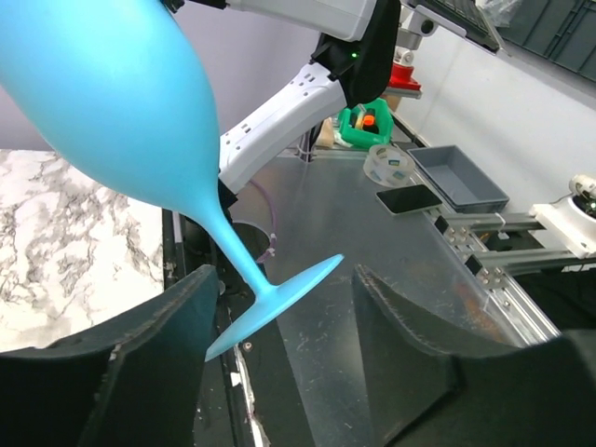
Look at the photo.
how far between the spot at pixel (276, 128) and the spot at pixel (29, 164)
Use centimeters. 46.3cm
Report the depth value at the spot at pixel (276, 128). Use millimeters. 444mm
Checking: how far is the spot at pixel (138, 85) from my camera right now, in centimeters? 13.7cm
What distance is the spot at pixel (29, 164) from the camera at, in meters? 0.613m
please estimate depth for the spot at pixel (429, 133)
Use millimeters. 3047mm
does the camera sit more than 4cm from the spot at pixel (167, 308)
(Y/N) Y
